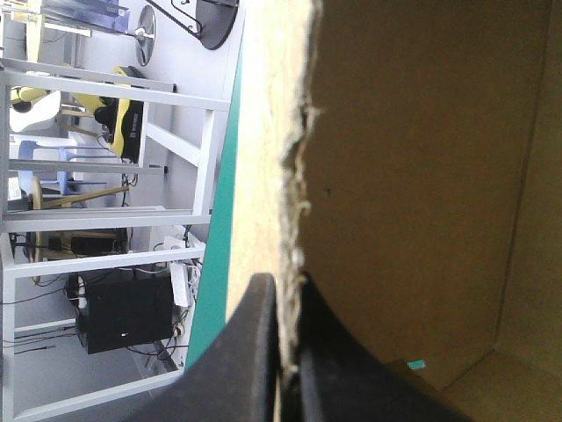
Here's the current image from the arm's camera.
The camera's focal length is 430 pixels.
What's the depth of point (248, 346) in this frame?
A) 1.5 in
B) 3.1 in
B
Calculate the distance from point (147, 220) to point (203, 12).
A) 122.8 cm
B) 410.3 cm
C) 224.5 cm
A
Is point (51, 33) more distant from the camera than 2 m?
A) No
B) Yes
B
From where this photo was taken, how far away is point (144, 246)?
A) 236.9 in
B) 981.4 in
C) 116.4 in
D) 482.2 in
C
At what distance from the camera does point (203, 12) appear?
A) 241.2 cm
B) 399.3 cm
A
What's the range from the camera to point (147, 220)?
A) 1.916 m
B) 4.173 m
A
